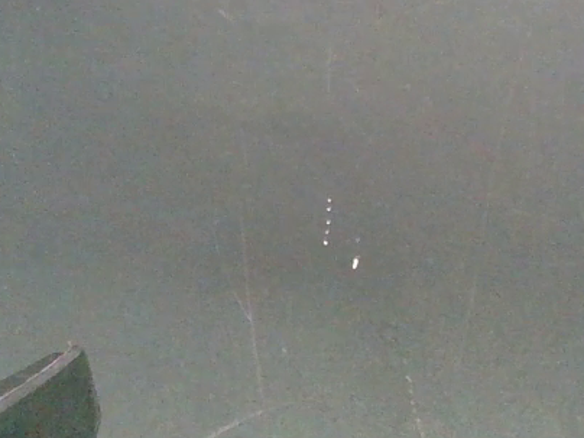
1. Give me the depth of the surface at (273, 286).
The surface at (273, 286) sits about 0.319 meters away.
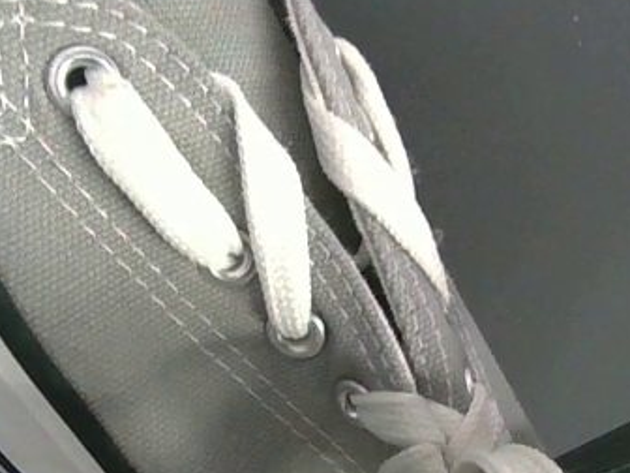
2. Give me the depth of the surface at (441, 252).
The surface at (441, 252) sits about 0.231 meters away.
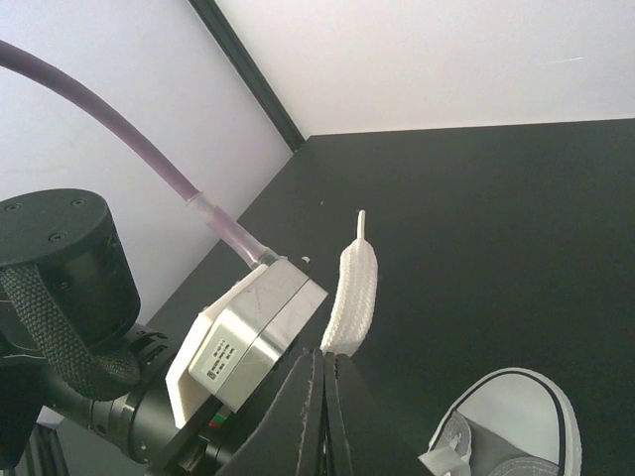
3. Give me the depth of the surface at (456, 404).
The surface at (456, 404) sits about 0.300 meters away.
